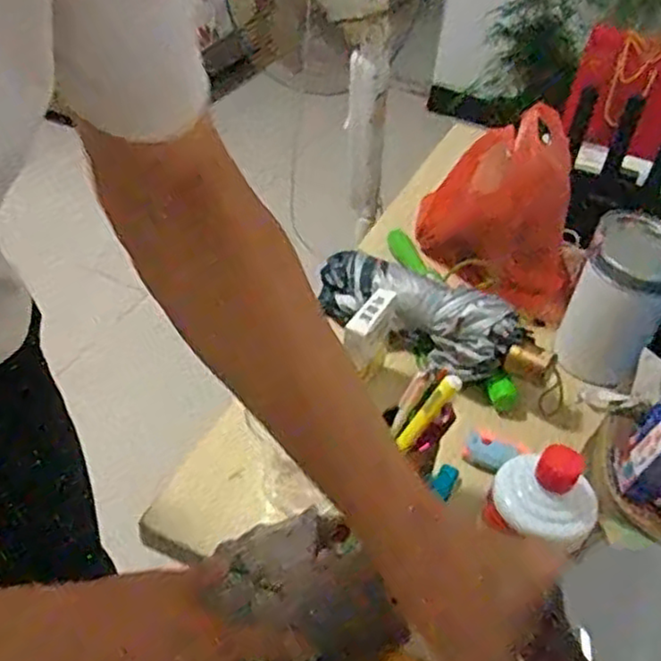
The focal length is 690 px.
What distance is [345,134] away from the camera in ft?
5.17

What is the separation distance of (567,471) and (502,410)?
0.28 metres

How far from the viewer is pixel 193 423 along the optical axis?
0.69m

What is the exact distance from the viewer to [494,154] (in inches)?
34.59

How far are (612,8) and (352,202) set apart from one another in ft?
4.64

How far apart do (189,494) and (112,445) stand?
10.1 cm

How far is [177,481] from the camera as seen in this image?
2.212ft

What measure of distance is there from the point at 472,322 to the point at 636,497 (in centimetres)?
25.8

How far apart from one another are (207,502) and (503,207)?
0.52 meters

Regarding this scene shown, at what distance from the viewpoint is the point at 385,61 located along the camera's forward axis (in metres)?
1.41

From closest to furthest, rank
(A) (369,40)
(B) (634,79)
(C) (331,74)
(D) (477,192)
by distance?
(D) (477,192), (A) (369,40), (C) (331,74), (B) (634,79)

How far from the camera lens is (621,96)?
1.94m

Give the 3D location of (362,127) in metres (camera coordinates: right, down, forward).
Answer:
(0.070, -0.450, 1.538)

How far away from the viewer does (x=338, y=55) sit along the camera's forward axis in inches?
58.69

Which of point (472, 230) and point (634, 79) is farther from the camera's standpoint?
point (634, 79)

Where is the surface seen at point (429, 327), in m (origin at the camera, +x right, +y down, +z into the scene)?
(0.116, -0.004, 0.813)

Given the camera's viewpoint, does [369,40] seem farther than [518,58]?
No

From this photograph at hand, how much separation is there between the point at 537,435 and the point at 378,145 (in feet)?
3.29

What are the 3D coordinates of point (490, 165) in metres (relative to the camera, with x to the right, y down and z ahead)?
(0.205, -0.211, 0.887)

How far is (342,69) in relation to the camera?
4.930 feet

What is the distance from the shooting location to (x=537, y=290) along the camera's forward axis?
0.91 meters

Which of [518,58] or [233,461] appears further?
[518,58]

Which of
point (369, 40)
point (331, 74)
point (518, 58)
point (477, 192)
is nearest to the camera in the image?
point (477, 192)
